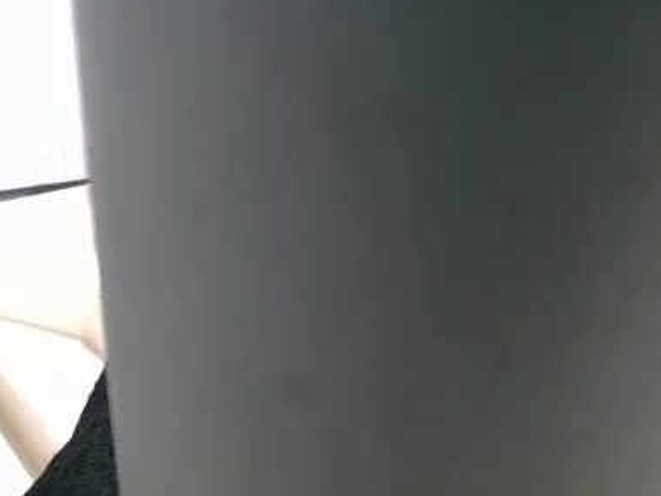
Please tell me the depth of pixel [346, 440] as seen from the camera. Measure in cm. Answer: 5.5cm
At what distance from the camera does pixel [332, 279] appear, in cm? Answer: 5.2cm
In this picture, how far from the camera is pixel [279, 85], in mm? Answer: 50mm
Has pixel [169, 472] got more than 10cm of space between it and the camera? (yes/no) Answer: no
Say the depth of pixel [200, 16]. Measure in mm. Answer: 50mm
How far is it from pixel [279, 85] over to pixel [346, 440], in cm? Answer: 2.8cm
